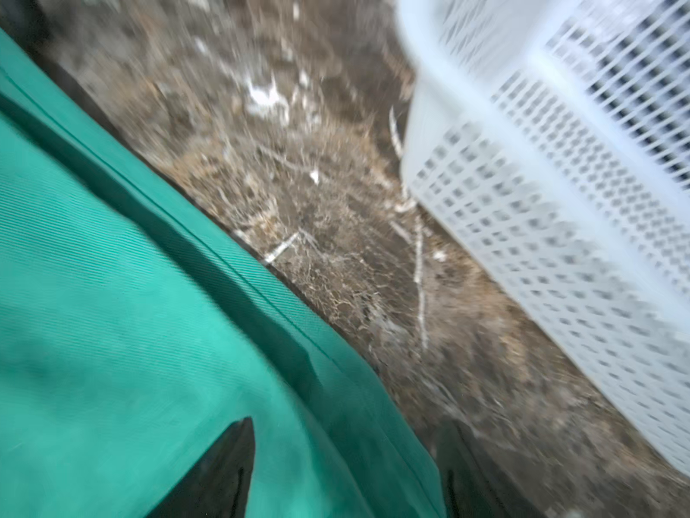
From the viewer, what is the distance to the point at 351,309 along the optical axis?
0.589ft

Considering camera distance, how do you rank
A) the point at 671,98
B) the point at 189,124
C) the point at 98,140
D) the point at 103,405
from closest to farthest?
the point at 103,405
the point at 98,140
the point at 189,124
the point at 671,98

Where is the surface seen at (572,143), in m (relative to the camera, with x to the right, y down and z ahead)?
(0.194, -0.092, 0.250)

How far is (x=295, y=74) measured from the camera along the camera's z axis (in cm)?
21.3

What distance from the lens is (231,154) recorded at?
18.7cm

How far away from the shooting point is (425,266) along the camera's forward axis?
7.81 inches

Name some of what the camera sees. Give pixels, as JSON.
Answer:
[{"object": "white mesh basket", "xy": [560, 225]}]

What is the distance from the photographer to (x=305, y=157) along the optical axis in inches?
7.83

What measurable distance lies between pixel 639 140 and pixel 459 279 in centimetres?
21.1

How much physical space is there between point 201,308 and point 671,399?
0.743 ft

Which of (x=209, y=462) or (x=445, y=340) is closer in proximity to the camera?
(x=209, y=462)

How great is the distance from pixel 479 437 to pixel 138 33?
0.320m

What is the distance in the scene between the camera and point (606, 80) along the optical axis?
245mm

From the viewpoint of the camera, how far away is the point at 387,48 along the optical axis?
0.797ft

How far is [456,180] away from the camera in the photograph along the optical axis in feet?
0.467

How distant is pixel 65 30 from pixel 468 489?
11.38 inches

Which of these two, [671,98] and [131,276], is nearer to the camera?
[131,276]

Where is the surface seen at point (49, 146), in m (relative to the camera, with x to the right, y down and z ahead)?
(-0.153, -0.054, 0.149)
